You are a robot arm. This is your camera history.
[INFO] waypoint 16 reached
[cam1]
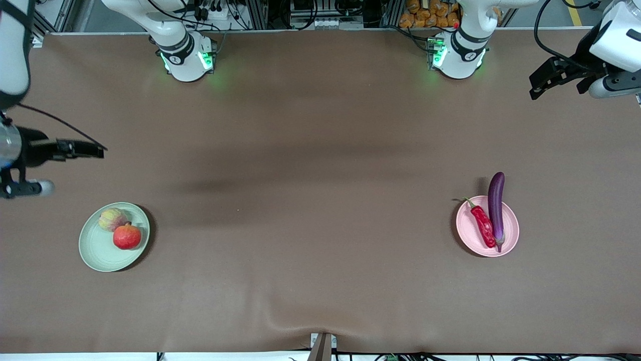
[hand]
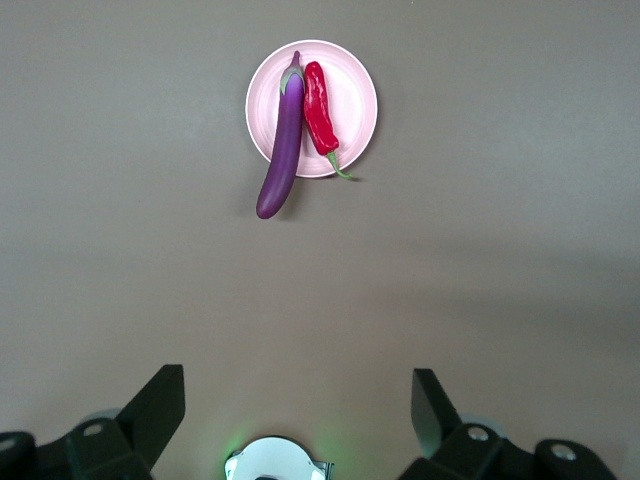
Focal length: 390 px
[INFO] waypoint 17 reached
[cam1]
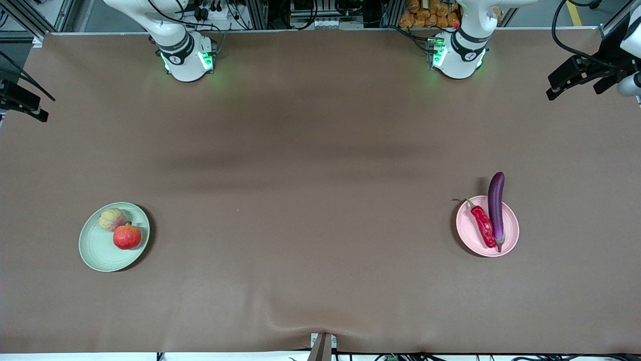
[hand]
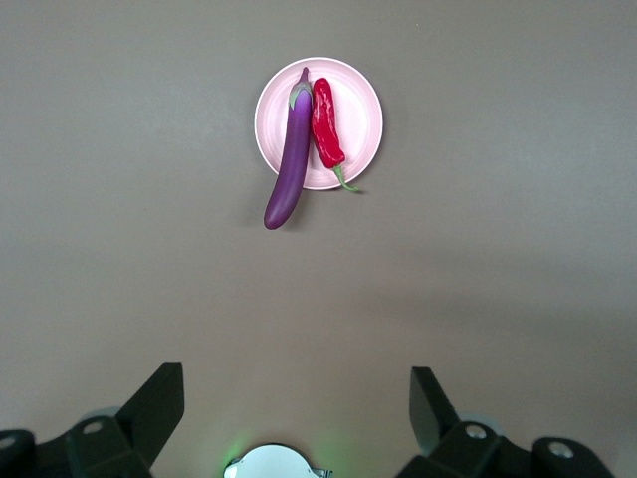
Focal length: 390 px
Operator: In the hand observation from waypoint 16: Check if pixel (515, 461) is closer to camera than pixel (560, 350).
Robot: Yes.
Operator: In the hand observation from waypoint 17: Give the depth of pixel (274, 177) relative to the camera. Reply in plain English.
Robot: That's 25.0 inches.
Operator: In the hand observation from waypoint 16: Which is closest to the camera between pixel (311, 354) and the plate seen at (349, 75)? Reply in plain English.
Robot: Looks like the plate seen at (349, 75).
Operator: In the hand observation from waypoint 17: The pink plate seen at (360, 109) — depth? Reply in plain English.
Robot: 23.7 inches from the camera.
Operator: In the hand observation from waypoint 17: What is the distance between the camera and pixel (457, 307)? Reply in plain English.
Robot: I'd estimate 26.0 inches.
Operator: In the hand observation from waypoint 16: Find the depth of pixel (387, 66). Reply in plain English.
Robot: It's 23.0 inches away.
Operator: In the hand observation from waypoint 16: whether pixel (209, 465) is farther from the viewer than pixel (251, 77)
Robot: Yes.
